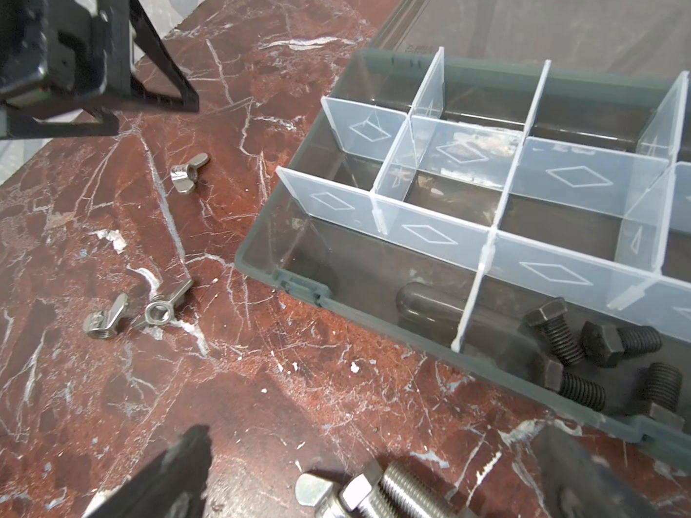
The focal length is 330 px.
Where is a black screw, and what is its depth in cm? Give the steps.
Location: (663, 376)
Edge pixels: (658, 404), (668, 364)
Span in the image = √((668 - 658)² + (404 - 364)²) = 41 px
True span ≈ 2.0 cm
Depth = focal length · true span / span in the image = 330 · 2.0 / 41 = 16.1 cm
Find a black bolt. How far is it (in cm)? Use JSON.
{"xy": [546, 319], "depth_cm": 18.4}
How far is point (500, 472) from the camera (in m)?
0.179
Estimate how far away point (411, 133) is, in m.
0.228
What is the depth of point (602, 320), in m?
0.197
